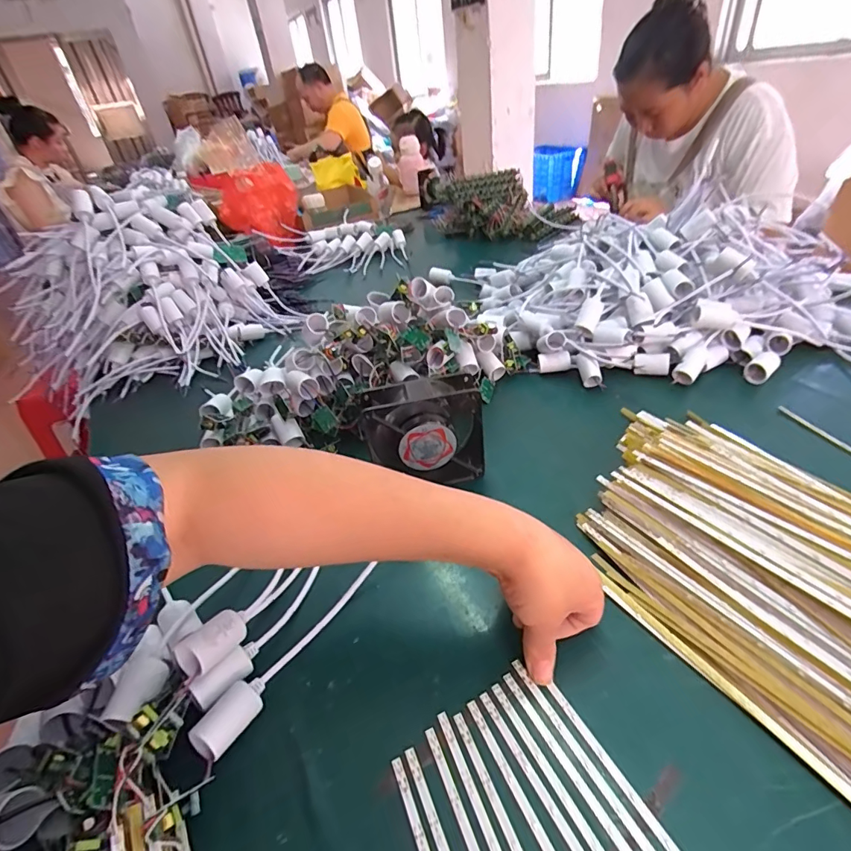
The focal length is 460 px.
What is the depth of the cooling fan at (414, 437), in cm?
48.5
